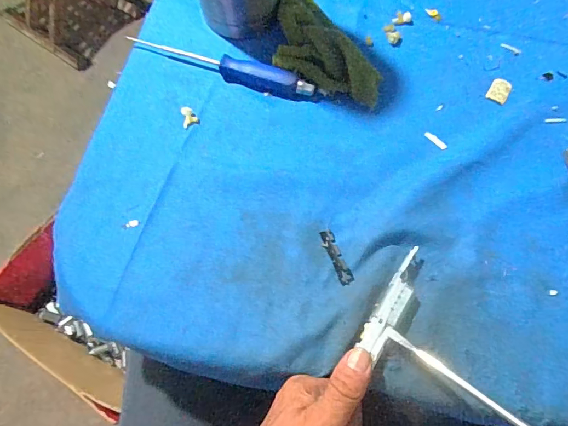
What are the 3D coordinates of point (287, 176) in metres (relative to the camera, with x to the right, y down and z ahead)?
(0.004, -0.031, 0.353)

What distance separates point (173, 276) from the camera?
33.1 cm

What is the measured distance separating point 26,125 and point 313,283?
3.731 ft

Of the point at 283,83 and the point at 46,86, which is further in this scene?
the point at 46,86

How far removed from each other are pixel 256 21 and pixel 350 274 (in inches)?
10.29

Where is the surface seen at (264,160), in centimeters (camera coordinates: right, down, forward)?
(-1.7, -4.6, 36.0)

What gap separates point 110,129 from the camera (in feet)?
1.261

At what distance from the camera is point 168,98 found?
0.391 m

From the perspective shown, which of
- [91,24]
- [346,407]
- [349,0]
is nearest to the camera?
[346,407]

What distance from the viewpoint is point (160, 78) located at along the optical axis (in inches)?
15.68

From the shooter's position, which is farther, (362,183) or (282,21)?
(282,21)

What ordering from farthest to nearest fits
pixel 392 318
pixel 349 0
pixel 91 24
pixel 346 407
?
pixel 91 24, pixel 349 0, pixel 392 318, pixel 346 407

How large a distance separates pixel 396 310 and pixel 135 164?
0.250 meters

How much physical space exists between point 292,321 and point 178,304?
89mm

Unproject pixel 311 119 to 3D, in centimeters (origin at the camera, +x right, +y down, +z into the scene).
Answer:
(2.6, -8.7, 37.7)

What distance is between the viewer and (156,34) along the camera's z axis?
42.3cm

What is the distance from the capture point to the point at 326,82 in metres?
0.376

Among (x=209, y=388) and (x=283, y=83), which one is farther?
(x=209, y=388)

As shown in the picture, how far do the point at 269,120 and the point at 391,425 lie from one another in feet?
1.114

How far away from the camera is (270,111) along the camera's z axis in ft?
1.252

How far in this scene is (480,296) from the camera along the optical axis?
30.6 cm

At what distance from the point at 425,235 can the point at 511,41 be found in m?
0.232

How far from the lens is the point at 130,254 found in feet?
1.108
